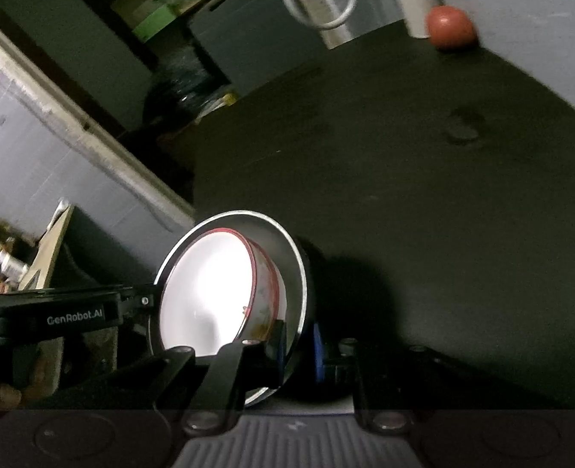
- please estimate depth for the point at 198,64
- 157.2 cm
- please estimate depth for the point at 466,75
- 32.8 cm
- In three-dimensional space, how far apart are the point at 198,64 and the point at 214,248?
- 175.0 cm
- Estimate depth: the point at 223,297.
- 17.5 cm
